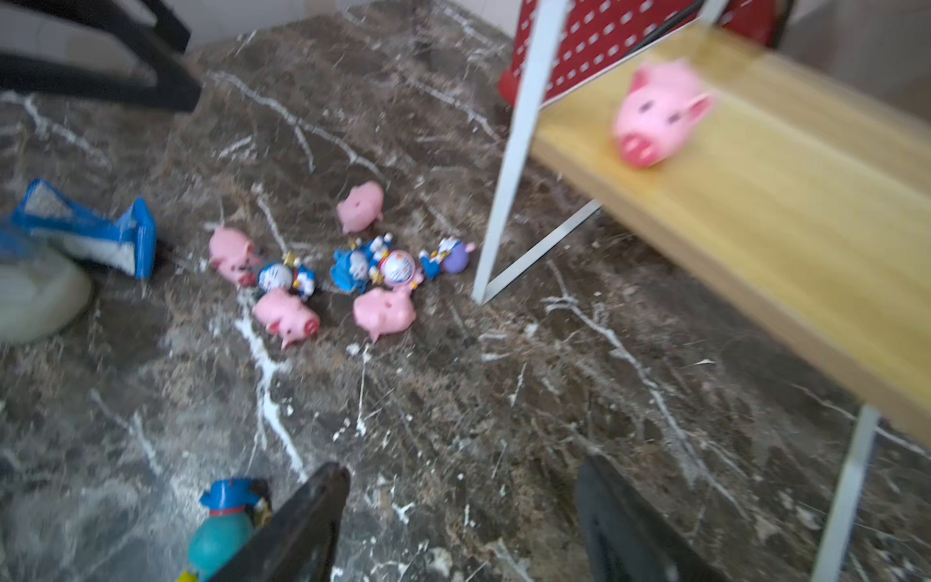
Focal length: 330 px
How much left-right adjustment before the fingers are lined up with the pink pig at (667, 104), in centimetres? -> 7.8 centimetres to the right
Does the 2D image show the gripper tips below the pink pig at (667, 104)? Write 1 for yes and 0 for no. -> 1
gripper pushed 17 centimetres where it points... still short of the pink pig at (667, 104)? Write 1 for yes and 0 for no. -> 0
